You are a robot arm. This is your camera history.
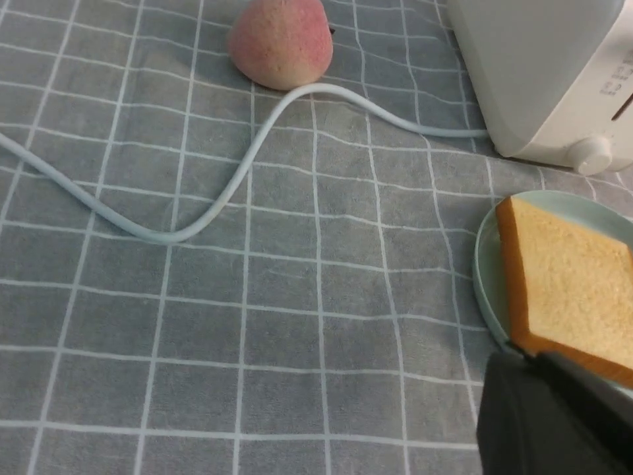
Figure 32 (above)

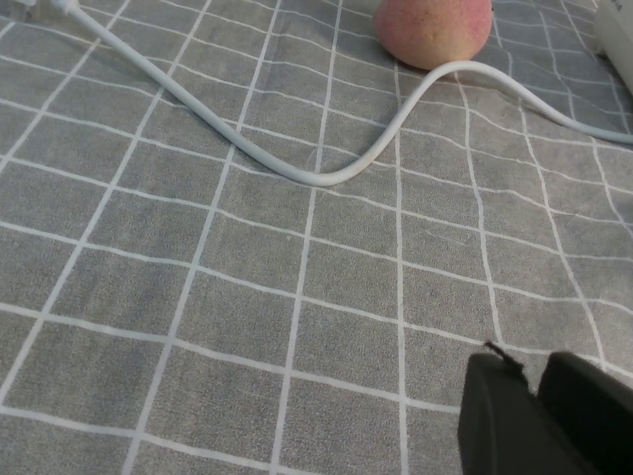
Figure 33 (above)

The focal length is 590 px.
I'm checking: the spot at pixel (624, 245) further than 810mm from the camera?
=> No.
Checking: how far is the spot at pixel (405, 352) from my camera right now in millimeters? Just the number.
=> 247
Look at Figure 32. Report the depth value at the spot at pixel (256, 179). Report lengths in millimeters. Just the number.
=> 402
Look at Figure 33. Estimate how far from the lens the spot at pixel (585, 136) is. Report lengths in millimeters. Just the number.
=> 426
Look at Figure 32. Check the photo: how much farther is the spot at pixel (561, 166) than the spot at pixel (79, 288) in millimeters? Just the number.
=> 186
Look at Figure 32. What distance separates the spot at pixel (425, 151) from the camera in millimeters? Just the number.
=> 466
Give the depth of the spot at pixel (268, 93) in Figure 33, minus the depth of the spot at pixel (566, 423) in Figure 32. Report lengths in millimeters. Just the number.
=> 257
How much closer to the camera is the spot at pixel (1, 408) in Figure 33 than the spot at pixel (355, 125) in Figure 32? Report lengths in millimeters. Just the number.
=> 293
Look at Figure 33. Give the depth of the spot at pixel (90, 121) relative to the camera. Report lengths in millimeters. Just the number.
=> 278
